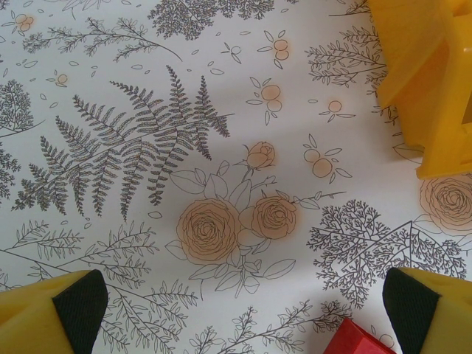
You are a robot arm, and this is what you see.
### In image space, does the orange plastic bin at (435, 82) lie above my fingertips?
yes

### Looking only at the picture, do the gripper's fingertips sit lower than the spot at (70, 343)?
no

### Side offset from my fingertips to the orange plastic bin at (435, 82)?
right 8.8 cm

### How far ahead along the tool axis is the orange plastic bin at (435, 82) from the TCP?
6.6 cm

